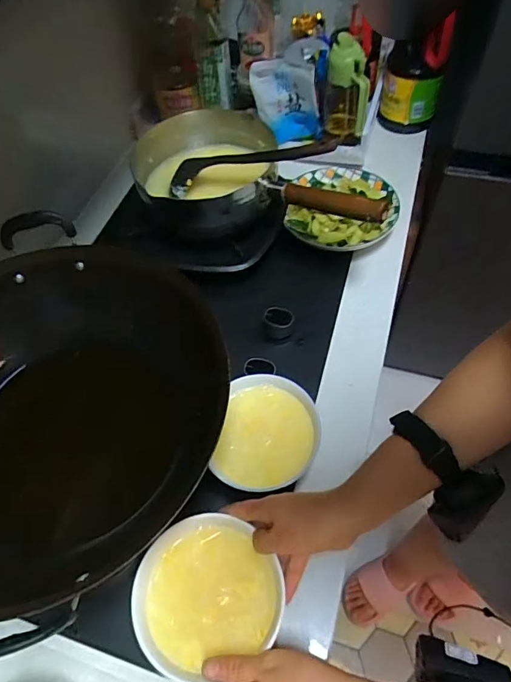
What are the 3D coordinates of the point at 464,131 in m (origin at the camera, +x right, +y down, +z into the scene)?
(0.392, -0.392, 0.838)

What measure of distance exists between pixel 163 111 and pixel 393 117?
1.580 ft

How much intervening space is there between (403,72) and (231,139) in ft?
1.282

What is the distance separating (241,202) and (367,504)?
17.16 inches

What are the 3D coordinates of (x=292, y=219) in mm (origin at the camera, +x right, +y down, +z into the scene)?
(62, -205, 758)

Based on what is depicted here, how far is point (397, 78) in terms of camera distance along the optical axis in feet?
2.893

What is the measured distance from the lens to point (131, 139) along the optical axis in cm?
102.2

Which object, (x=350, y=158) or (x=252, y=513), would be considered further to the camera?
(x=350, y=158)

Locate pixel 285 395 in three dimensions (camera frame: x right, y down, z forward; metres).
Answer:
(0.036, 0.066, 0.545)

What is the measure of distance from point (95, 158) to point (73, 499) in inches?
33.54

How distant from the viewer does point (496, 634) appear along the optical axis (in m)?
1.083

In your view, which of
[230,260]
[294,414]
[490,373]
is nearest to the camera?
[490,373]

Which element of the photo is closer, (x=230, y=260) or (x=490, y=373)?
(x=490, y=373)

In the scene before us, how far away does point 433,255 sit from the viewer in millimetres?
967

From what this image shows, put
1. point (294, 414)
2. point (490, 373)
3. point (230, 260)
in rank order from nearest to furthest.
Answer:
point (490, 373) < point (294, 414) < point (230, 260)

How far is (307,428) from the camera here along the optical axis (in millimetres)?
522

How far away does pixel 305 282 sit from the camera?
705 mm

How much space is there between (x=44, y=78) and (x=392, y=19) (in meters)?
0.691

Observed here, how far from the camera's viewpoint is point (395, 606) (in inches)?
43.84

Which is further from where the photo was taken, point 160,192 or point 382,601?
point 382,601

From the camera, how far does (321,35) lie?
0.926 m

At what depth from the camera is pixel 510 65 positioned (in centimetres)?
73.5

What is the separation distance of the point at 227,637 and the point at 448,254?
836 millimetres
